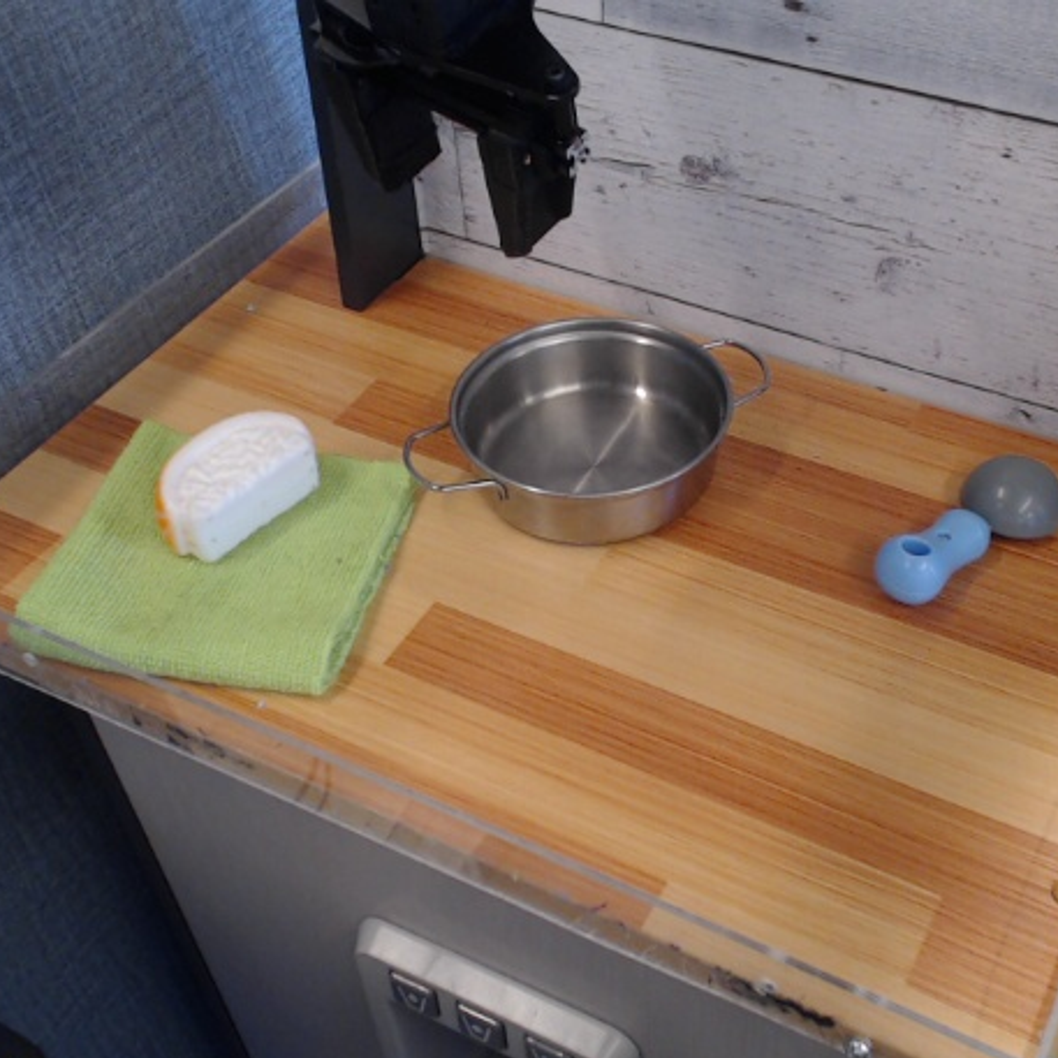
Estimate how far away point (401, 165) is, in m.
0.46
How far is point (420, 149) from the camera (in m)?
0.47
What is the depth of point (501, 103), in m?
0.41
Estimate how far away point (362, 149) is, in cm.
45.0
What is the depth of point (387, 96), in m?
0.44
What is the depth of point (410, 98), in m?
0.43
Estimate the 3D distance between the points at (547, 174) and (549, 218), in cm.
3.0
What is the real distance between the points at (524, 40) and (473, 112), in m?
0.03
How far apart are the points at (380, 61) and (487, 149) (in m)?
0.05
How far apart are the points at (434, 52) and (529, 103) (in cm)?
3.0
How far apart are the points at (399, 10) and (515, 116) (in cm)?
4.1
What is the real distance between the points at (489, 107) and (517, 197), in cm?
2.7
